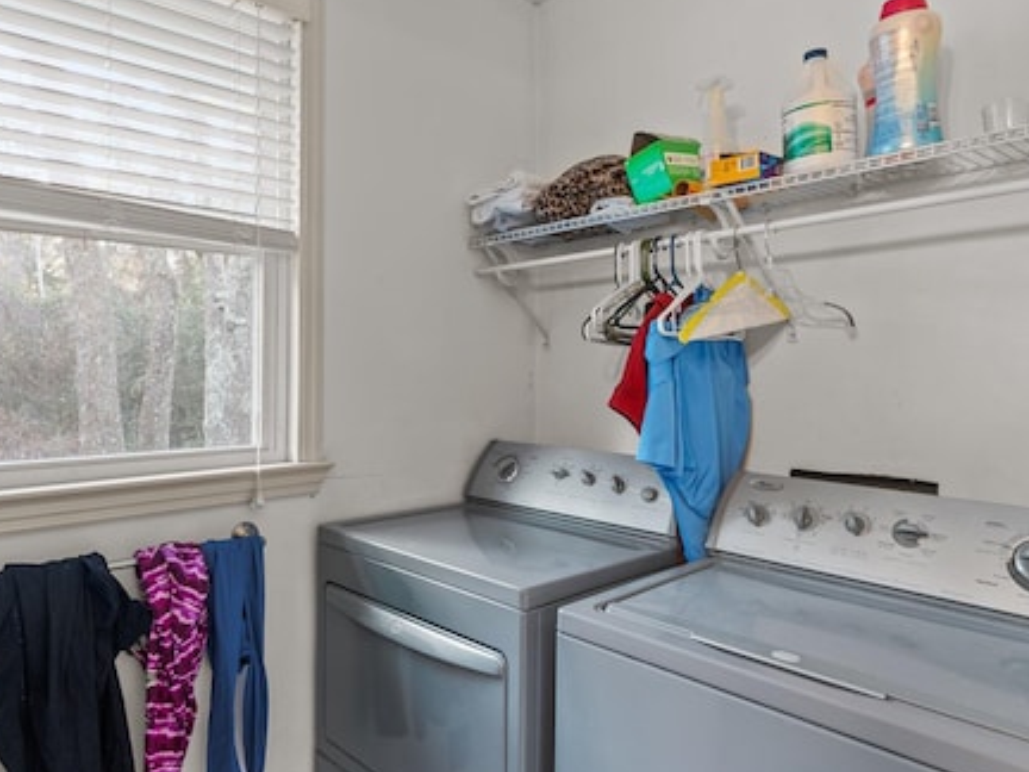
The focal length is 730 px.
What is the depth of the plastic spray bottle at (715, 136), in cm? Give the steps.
Opposite edges: (706, 81), (711, 181)
Physical size ≈ 23.7 cm
Size in pixels = √((711 - 706)² + (181 - 81)²) = 100 px
Depth = focal length × physical size / size in pixels = 730 × 23.7 / 100 = 173.0 cm
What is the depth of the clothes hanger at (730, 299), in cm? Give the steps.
Opposite edges: (685, 343), (757, 272)
Physical size ≈ 21.7 cm
Size in pixels = √((757 - 685)² + (343 - 272)²) = 101 px
Depth = focal length × physical size / size in pixels = 730 × 21.7 / 101 = 156.8 cm
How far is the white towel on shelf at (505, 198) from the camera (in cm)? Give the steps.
Opposite edges: (467, 210), (544, 184)
Physical size ≈ 22.7 cm
Size in pixels = √((544 - 467)² + (210 - 184)²) = 81 px
Depth = focal length × physical size / size in pixels = 730 × 22.7 / 81 = 204.6 cm
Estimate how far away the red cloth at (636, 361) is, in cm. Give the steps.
Opposite edges: (666, 291), (632, 428)
Physical size ≈ 33.2 cm
Size in pixels = √((666 - 632)² + (428 - 291)²) = 141 px
Depth = focal length × physical size / size in pixels = 730 × 33.2 / 141 = 171.9 cm
